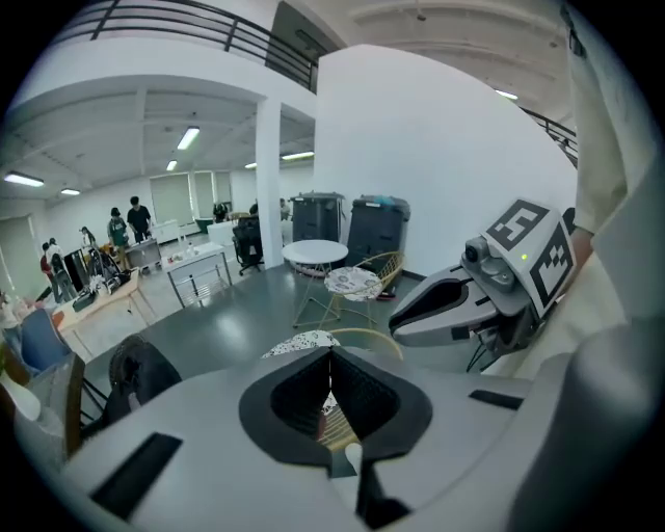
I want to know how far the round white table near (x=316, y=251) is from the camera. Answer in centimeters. 112.5 centimeters.
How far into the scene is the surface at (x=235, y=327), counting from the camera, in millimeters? 1257 millimeters.
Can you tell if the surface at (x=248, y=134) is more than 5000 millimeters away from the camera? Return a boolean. False
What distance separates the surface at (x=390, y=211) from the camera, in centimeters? 136.2 centimeters.
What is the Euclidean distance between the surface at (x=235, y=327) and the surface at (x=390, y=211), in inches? 70.4 inches.
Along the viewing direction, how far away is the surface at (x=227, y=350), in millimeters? 1033 millimeters.
